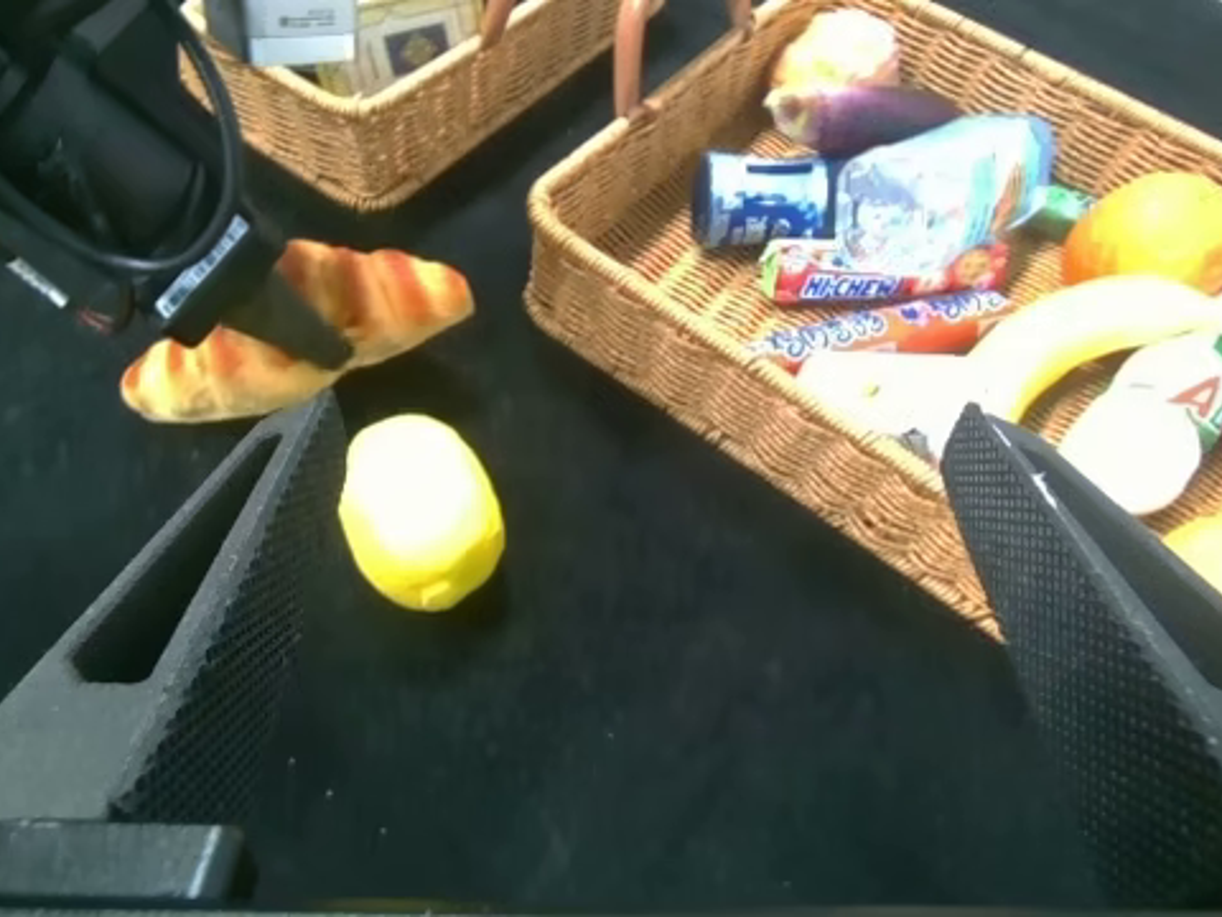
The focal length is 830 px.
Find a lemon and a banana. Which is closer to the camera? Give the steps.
Lemon: at (421, 518), depth: about 30.9 cm
Banana: at (1116, 314), depth: about 39.3 cm
Depths: 30.9 < 39.3
Closer: lemon
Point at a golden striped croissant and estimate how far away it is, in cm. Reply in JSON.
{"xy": [393, 296], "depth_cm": 35.4}
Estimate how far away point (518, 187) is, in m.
0.48
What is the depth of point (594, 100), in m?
0.53
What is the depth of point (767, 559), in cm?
37.2
